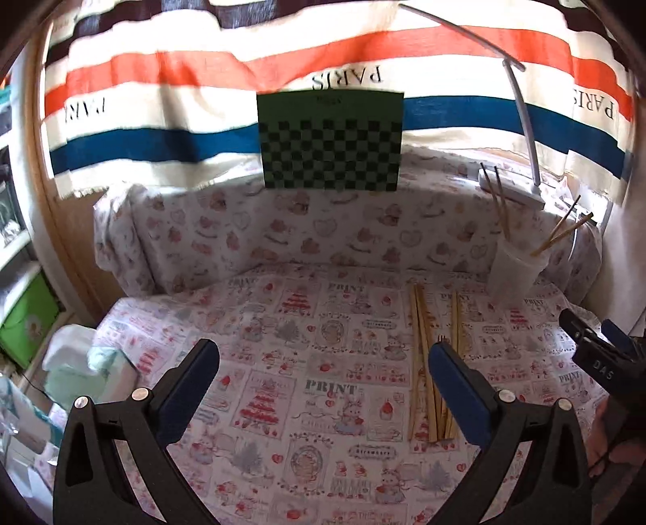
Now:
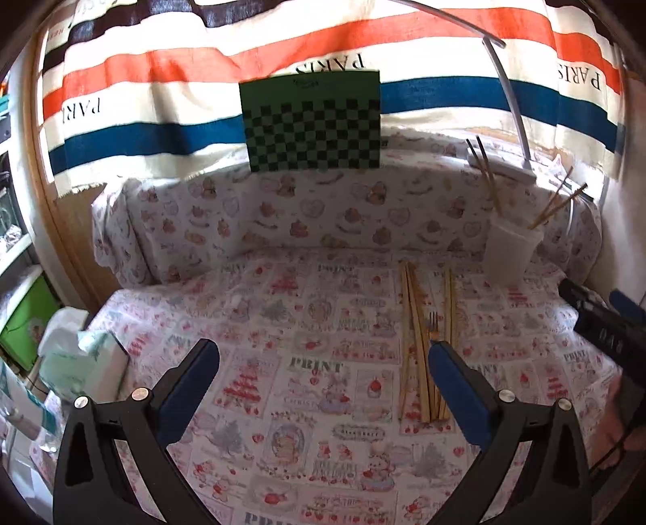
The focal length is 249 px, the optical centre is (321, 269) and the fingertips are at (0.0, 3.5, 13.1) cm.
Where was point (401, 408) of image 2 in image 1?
[411, 429]
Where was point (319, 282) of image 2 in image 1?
[330, 302]
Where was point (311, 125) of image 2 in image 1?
[330, 145]
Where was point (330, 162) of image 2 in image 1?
[348, 183]
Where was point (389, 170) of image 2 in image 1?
[405, 193]
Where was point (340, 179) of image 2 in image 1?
[355, 200]
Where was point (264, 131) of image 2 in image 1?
[281, 147]
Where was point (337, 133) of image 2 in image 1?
[357, 155]
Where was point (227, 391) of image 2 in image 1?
[244, 413]
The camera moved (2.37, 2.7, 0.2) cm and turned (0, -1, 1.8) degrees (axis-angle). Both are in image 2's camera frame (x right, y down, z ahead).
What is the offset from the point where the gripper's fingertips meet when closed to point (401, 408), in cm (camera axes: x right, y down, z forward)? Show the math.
In image 1: (411, 429)
Lens distortion: too large to triangulate
Depth by eye ≈ 19.2 cm
Right of the camera ≈ 7.3 cm
Down from the camera ≈ 12.6 cm
Offset = (right, down, depth) − fingertips = (7.3, 12.6, 19.2) − (0.0, 3.5, 13.1) = (7.3, 9.1, 6.1) cm
If I closed now, would that point be between the fingertips? no
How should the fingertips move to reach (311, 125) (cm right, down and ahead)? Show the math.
In image 1: (330, 145)
Lens distortion: too large to triangulate
Depth by eye ≈ 26.7 cm
Right of the camera ≈ -1.3 cm
Down from the camera ≈ -17.6 cm
Offset = (right, down, depth) − fingertips = (-1.3, -17.6, 26.7) − (0.0, 3.5, 13.1) = (-1.3, -21.1, 13.6) cm
If I closed now, would that point be between the fingertips? no
